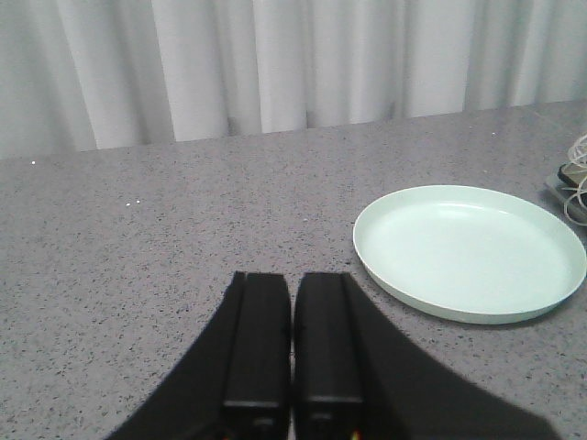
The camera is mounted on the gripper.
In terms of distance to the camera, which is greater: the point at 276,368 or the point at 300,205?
the point at 300,205
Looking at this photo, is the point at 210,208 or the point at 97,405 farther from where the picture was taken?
the point at 210,208
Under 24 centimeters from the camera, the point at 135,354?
no
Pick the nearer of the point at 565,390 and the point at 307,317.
the point at 307,317
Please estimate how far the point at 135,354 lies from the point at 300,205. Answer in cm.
approximately 22.9 centimeters
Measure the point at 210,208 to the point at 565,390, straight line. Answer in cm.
approximately 35.4 centimeters
